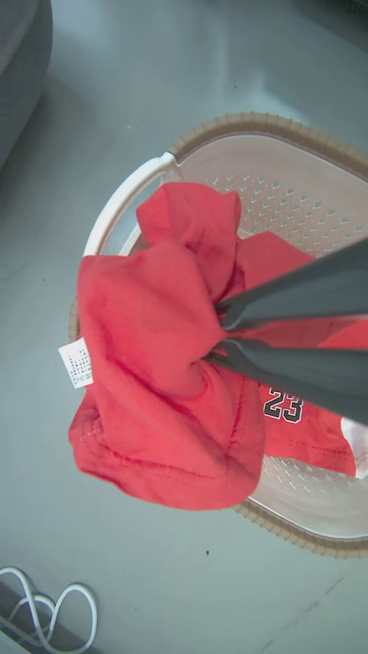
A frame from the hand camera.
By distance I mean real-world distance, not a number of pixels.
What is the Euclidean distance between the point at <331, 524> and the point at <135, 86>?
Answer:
~517 millimetres
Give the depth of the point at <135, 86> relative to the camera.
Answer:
~316 millimetres
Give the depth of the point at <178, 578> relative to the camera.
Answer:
~361 millimetres
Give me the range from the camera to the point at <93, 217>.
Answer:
~338 millimetres
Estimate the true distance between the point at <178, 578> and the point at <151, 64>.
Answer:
~726 millimetres
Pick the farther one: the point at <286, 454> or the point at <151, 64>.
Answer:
the point at <151, 64>
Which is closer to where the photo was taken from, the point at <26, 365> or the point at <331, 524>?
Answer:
the point at <331, 524>
